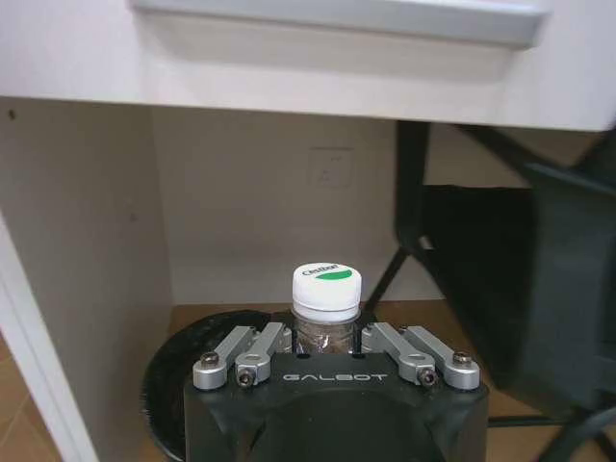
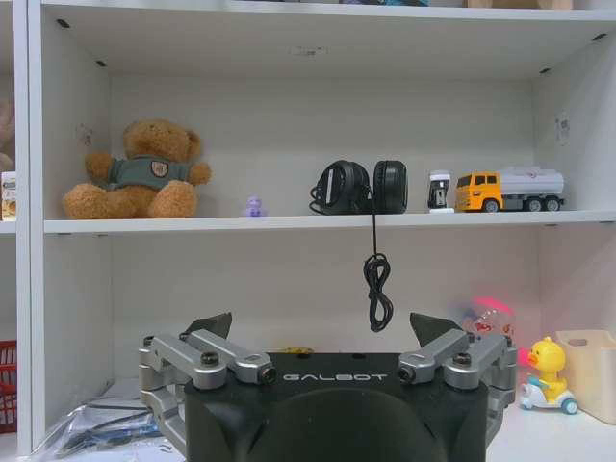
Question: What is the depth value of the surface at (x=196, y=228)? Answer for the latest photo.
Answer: About 22.4 inches.

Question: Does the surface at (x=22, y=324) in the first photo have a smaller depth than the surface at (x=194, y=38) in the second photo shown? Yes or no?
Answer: Yes.

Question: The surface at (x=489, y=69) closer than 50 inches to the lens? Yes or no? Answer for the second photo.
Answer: Yes.

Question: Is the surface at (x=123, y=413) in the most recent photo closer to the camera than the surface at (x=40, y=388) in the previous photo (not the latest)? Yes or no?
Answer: No.

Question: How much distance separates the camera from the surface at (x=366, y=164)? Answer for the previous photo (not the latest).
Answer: About 30.6 inches.

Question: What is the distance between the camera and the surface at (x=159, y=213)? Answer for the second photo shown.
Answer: About 23.7 inches.

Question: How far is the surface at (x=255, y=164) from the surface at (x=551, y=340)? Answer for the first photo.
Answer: About 22.8 inches.

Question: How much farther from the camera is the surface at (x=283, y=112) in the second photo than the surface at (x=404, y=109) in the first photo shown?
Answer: 22.4 inches.

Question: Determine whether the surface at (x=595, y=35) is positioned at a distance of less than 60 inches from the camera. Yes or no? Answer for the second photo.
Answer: Yes.

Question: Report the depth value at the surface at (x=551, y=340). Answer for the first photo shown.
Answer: About 12.9 inches.

